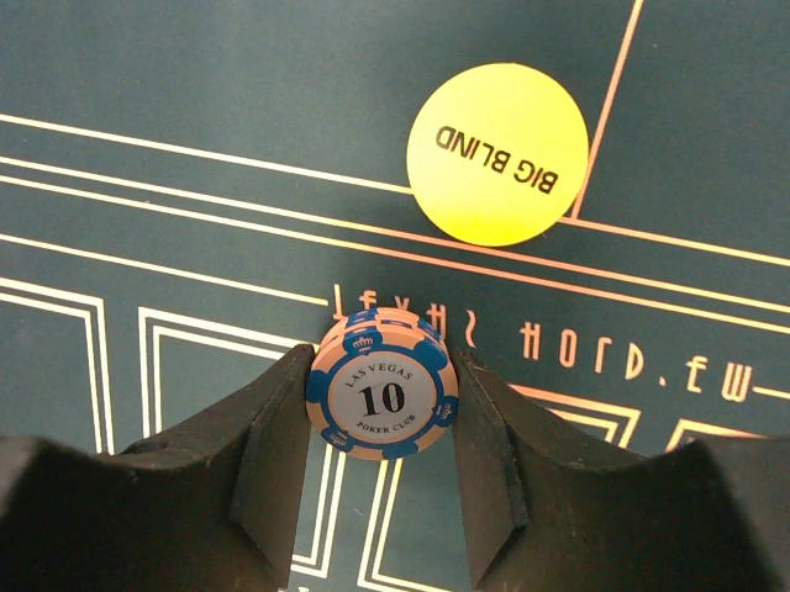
[INFO] the yellow disc width estimate: 48 millimeters.
[INFO] the yellow disc range from camera: 131 millimeters.
